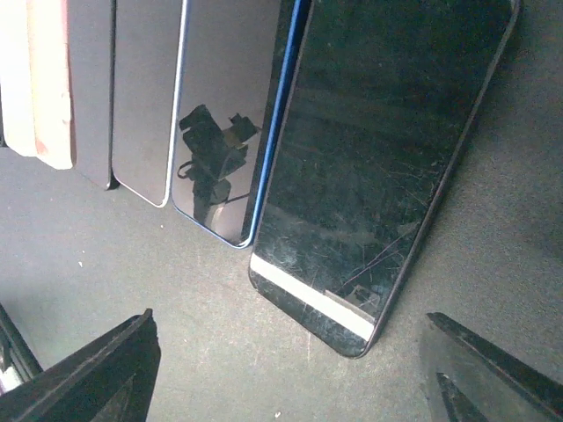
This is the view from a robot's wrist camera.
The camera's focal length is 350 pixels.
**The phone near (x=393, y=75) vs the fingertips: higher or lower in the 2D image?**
higher

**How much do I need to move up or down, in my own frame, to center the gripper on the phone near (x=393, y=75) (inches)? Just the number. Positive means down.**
-2.5

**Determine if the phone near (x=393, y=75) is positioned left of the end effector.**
no

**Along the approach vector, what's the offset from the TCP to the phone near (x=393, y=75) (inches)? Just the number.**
2.3

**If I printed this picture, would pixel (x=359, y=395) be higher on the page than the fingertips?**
no

